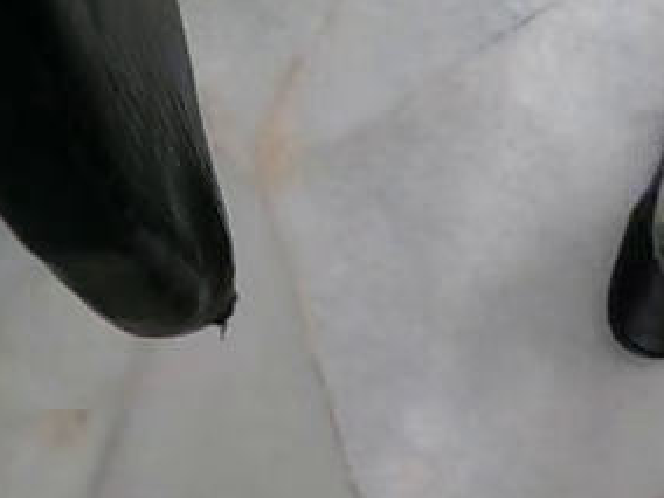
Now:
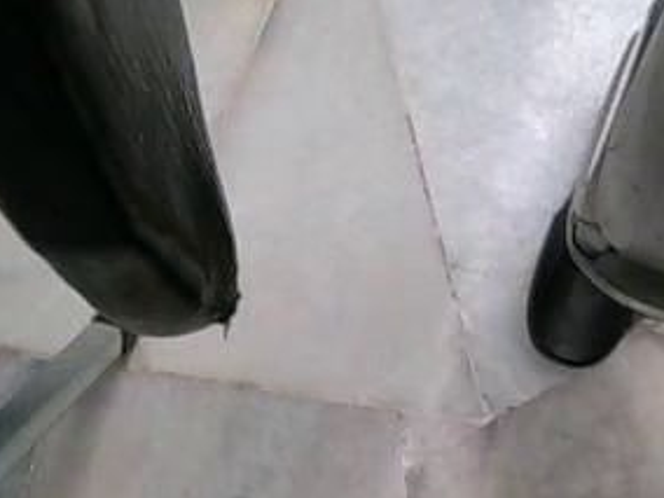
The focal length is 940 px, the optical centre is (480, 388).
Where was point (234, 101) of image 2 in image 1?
[139, 354]
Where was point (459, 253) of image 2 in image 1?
[373, 497]
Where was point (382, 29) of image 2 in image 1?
[284, 271]
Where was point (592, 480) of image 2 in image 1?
out of view
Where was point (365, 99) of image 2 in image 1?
[271, 344]
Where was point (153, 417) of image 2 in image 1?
out of view
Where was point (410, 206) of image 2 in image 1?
[321, 452]
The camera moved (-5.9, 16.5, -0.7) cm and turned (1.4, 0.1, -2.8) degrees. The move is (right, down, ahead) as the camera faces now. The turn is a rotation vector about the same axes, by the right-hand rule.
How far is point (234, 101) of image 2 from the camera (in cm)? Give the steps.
Match in image 1: (139, 354)
Lens distortion: small
Without the rotation = (139, 354) rotated by (-1.4, -0.1, 2.8) degrees = (139, 360)
Disparity in y = 360 - 101 = 259 px
Pixels from centre = 360 - 388 = -28 px
Depth = (focal length * move down - pixels from centre * move ahead) / disparity = (940 * 16.5 - (-28) * (-0.7)) / 259 = (15510 - 19.6) / 259 = 15490.4 / 259 = 59.8 cm
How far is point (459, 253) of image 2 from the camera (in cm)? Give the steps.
Match in image 1: (373, 497)
Lens distortion: small
Without the rotation = (373, 497) rotated by (-1.4, -0.1, 2.8) degrees = (365, 515)
Disparity in y = 515 - 253 = 262 px
Pixels from centre = 515 - 388 = 127 px
Depth = (focal length * move down - pixels from centre * move ahead) / disparity = (940 * 16.5 - 127 * (-0.7)) / 262 = (15510 - (-88.9)) / 262 = 15598.9 / 262 = 59.5 cm
